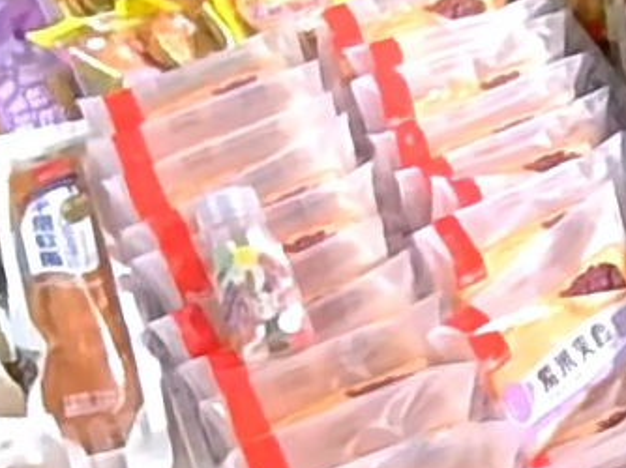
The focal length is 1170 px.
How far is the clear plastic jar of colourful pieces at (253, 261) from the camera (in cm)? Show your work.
Edges: (223, 190), (275, 356)
Real span ≈ 8.8 cm
Apparent span = √((275 - 223)² + (356 - 190)²) = 174 px
Depth = focal length · real span / apparent span = 1170 · 8.8 / 174 = 59.2 cm
